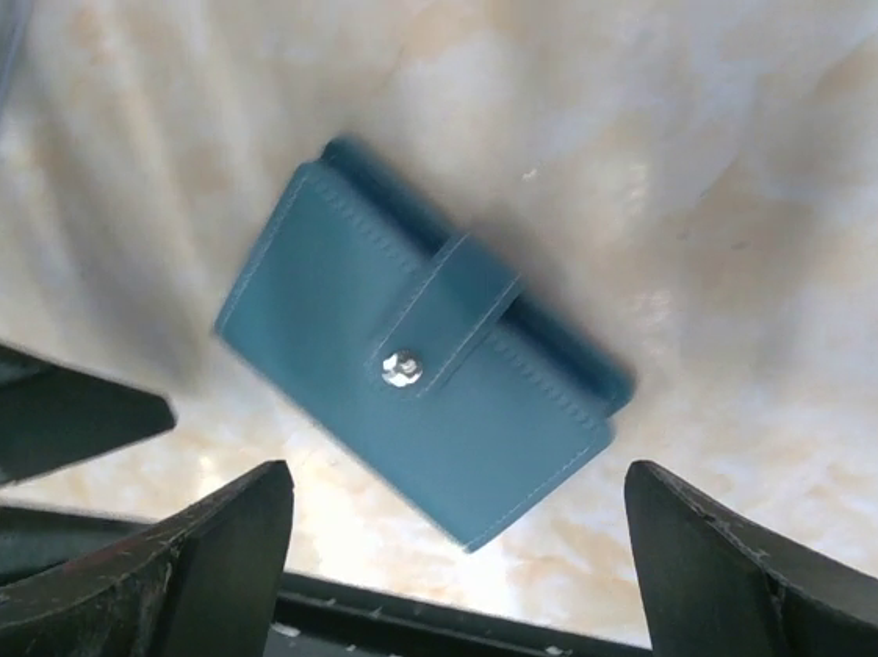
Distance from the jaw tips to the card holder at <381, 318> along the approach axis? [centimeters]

4.6 centimetres forward.

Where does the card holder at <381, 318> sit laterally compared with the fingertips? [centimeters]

2.1 centimetres left, approximately.

